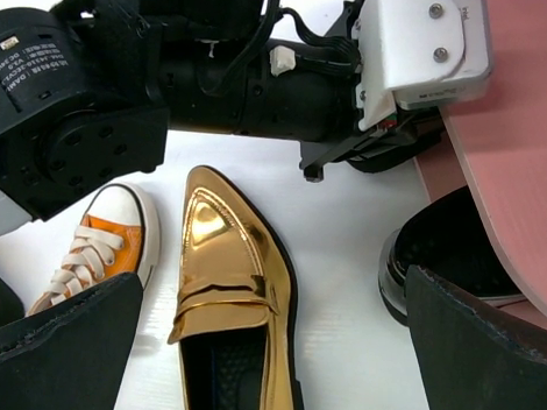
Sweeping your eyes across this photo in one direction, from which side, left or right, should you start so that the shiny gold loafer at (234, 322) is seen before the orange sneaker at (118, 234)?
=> Right.
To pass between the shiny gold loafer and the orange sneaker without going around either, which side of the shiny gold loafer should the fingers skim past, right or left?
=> Left.
